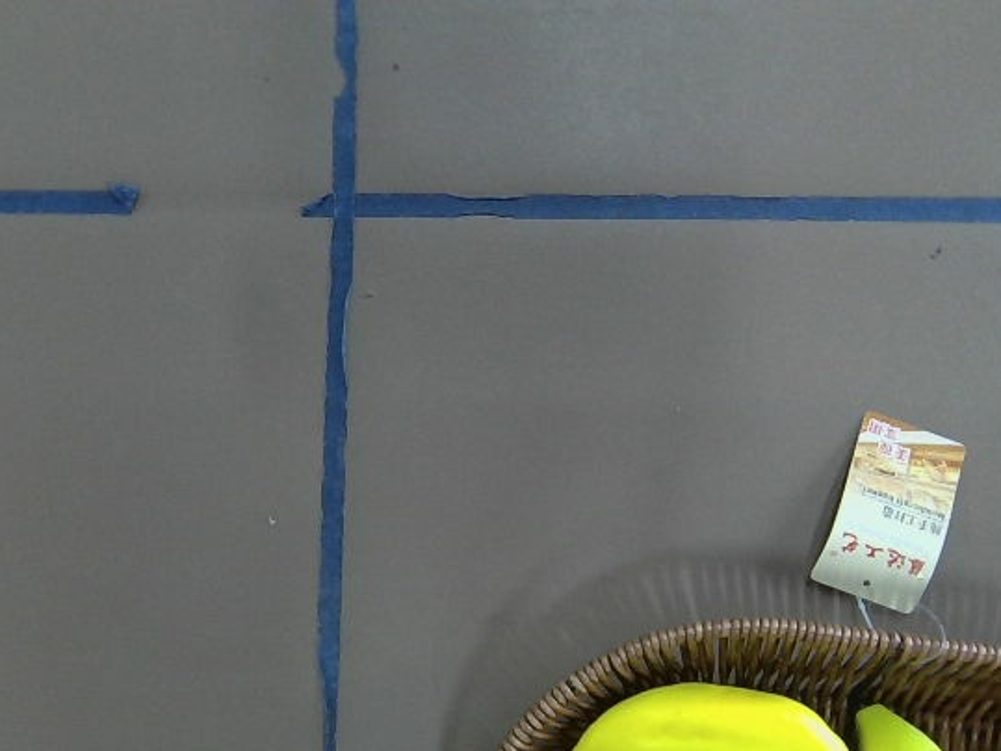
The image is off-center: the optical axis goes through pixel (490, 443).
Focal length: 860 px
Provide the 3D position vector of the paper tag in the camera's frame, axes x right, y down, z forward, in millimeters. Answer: [154, 42, 338]
